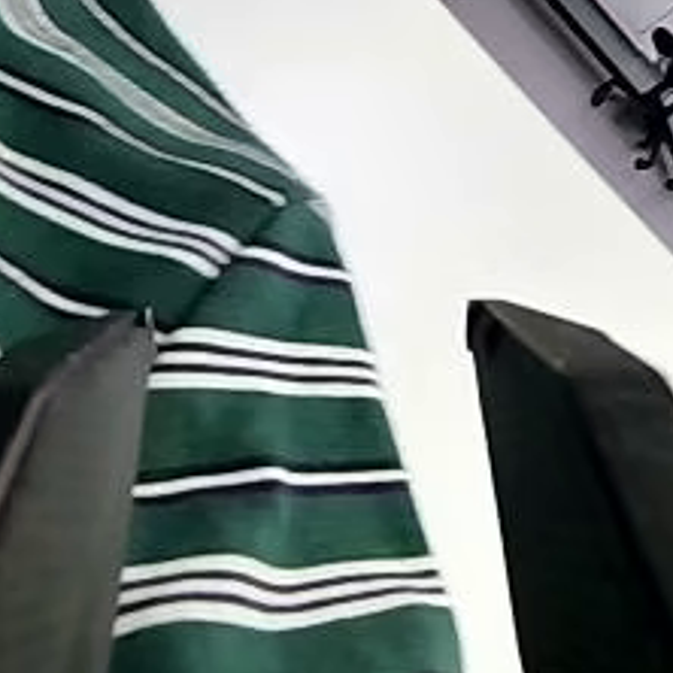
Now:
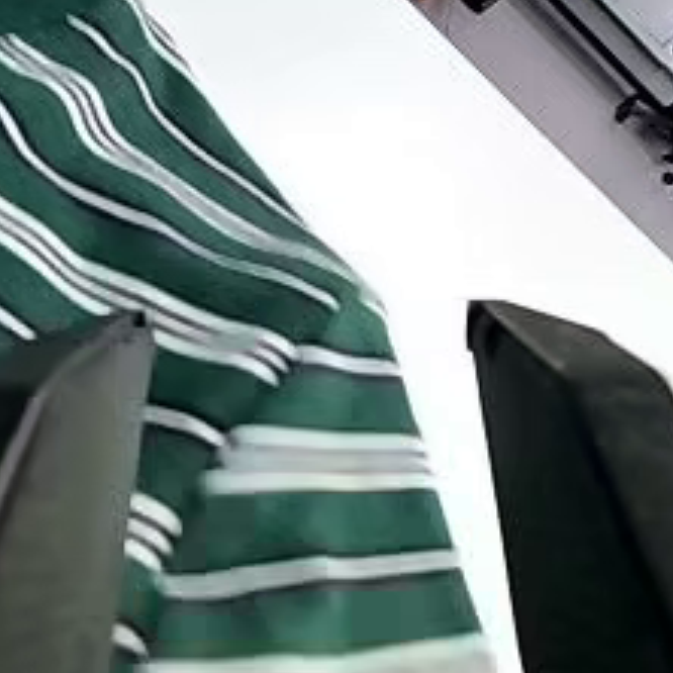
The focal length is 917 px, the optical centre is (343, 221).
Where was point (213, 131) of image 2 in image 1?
[151, 25]
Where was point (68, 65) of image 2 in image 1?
out of view
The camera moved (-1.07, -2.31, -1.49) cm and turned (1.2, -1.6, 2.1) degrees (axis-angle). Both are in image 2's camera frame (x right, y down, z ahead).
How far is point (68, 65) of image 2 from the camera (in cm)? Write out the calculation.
Match in image 1: out of view, so can't triangulate
Estimated depth ≈ 24.2 cm
